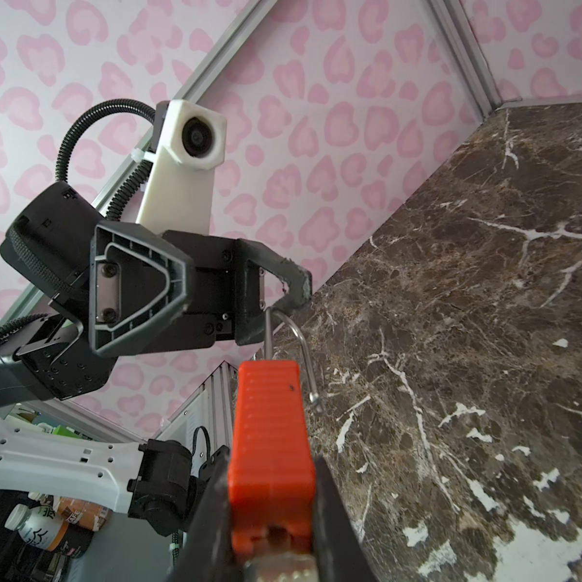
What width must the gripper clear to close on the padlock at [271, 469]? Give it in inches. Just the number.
0.8
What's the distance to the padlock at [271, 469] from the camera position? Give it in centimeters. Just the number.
7.6
